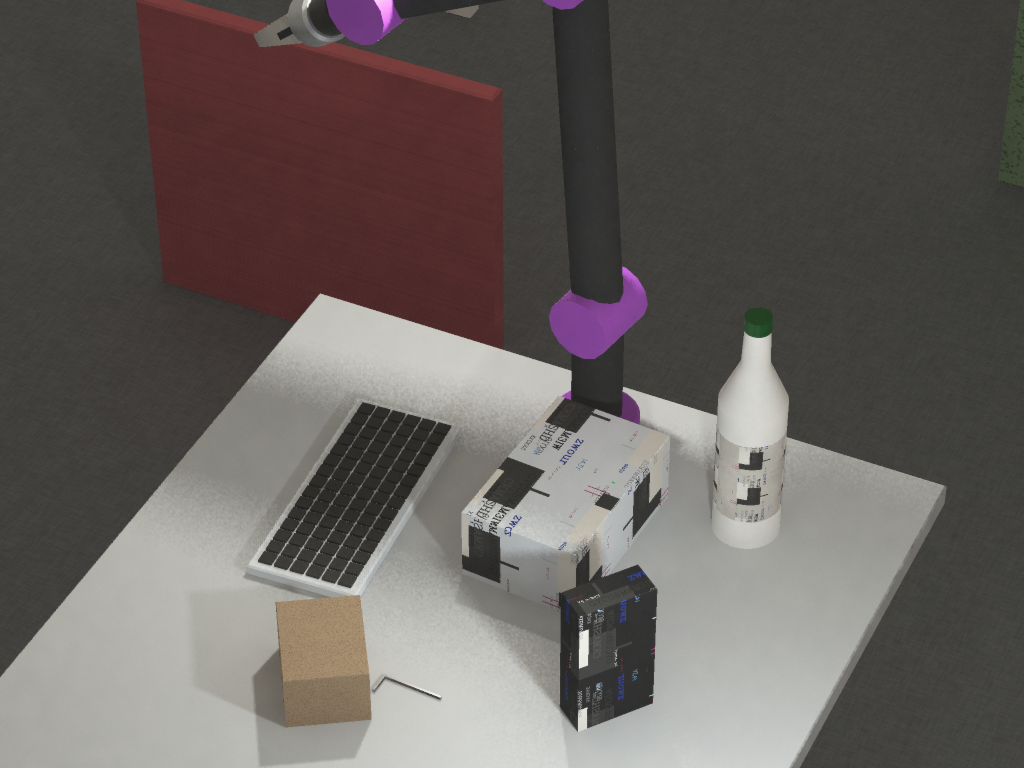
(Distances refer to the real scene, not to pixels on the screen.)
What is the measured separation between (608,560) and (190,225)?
6.152 ft

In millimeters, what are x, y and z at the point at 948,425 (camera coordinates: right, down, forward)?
(693, 66, 4902)

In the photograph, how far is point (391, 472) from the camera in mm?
3477

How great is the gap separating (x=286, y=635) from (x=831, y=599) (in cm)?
59.7

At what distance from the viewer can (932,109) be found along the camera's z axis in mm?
5549

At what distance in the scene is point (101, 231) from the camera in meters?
5.288

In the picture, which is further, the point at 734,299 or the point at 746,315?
the point at 734,299

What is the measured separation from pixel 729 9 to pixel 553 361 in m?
1.073

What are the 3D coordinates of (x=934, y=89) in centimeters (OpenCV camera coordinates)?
(76.5, -53.3, 559.6)

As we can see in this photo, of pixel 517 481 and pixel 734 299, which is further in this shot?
pixel 734 299

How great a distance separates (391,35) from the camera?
573.2 centimetres

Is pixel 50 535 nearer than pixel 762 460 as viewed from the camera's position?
No

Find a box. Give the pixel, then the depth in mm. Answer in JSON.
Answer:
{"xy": [565, 503], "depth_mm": 3325}

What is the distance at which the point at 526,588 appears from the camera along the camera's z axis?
333.7 cm

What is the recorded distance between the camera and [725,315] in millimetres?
5112

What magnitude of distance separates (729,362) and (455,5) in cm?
189.1

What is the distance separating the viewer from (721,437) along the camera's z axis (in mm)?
3326

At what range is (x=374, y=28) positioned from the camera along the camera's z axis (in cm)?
323.5
